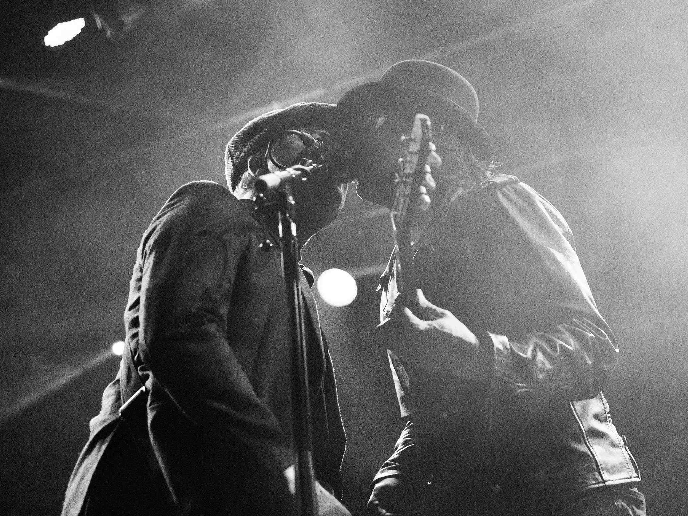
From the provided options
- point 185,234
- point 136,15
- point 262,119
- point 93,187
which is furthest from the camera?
point 93,187

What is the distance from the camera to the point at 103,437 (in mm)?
2065

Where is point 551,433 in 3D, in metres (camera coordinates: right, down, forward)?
(0.72, 0.61, 2.30)

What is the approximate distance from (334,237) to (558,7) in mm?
3003

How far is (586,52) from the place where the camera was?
234 inches

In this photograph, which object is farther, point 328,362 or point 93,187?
point 93,187

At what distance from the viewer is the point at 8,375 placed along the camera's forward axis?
739 centimetres

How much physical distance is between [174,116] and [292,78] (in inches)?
48.6

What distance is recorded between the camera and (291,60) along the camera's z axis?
6218mm

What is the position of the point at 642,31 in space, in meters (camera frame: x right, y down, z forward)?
(2.59, -1.97, 5.81)

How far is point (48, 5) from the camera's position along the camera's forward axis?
5610 millimetres

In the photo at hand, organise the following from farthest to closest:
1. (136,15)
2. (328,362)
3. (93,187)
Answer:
(93,187) > (136,15) > (328,362)

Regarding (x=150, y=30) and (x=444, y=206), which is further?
(x=150, y=30)

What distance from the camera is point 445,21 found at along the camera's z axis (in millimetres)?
6065

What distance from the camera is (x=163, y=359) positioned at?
1.90 m

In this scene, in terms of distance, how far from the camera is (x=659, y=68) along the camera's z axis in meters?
5.93

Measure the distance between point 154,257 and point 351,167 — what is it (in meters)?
1.16

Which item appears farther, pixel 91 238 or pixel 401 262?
pixel 91 238

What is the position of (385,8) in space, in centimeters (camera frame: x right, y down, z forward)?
(37, -223, 599)

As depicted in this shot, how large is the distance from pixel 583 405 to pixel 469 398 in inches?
16.6

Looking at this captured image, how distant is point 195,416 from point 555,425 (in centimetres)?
124

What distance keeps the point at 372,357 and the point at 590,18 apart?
146 inches

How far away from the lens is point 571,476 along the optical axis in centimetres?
221
